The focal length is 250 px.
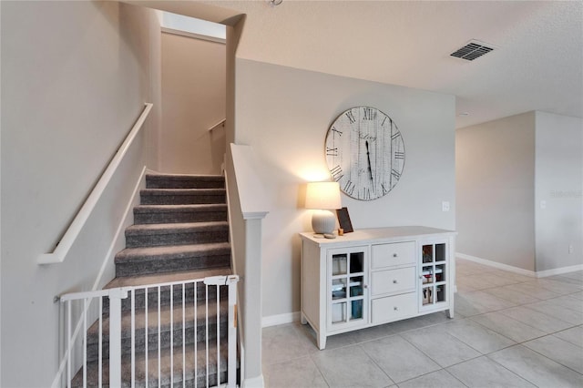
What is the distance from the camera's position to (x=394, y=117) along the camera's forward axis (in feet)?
9.50

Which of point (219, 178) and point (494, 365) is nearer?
point (494, 365)

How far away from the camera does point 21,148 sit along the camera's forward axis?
110 centimetres

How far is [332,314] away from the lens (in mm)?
2129

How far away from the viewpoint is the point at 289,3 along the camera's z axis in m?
1.63

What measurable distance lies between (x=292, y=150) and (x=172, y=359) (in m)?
1.86

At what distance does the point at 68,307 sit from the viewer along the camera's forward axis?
1.30m

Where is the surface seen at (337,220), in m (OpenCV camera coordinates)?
(0.47, 0.27, 2.58)

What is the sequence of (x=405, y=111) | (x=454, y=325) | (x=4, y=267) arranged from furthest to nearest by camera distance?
(x=405, y=111) > (x=454, y=325) > (x=4, y=267)

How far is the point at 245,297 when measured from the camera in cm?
159

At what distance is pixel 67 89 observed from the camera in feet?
4.70

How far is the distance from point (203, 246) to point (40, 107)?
142 cm

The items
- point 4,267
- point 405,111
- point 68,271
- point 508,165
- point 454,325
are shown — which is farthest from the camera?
point 508,165

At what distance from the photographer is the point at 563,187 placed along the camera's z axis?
156 inches

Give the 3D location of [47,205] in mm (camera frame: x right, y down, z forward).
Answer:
(-1209, 57, 1260)

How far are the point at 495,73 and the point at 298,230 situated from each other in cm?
252

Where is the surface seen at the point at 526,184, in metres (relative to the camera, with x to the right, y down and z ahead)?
(3.48, -0.14, 3.75)

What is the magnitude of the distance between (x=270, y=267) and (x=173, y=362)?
107 centimetres

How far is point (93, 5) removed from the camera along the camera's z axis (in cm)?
170

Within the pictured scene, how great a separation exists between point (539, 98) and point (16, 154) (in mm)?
4904

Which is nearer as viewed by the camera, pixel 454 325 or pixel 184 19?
pixel 454 325

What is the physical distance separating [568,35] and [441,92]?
1.20 meters

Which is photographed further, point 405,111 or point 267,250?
point 405,111
